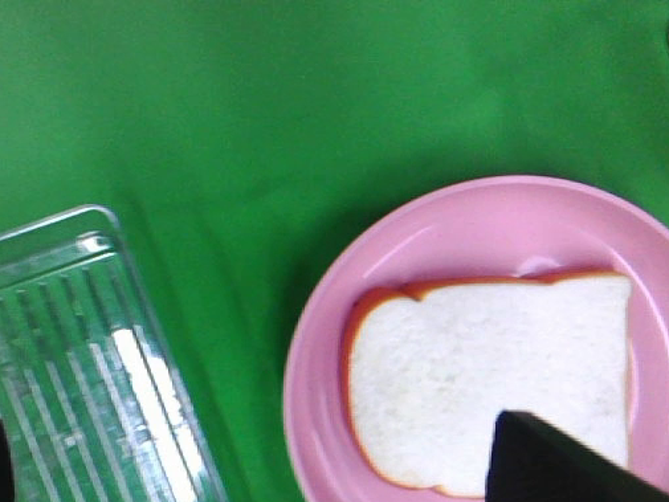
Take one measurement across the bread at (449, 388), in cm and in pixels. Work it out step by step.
Physical span ~ 13.3 cm
Opposite edges: (344, 394), (626, 379)
Span in pixels = sqrt((626 - 344)**2 + (394 - 379)**2) = 282 px
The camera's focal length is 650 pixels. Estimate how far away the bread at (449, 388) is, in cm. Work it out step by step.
Depth = focal length * physical span / span in pixels = 650 * 13.3 / 282 = 30.7 cm
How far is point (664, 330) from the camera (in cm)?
31.6
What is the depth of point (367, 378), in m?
0.30
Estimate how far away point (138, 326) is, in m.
0.32
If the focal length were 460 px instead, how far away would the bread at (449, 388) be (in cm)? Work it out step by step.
Depth = focal length * physical span / span in pixels = 460 * 13.3 / 282 = 21.7 cm
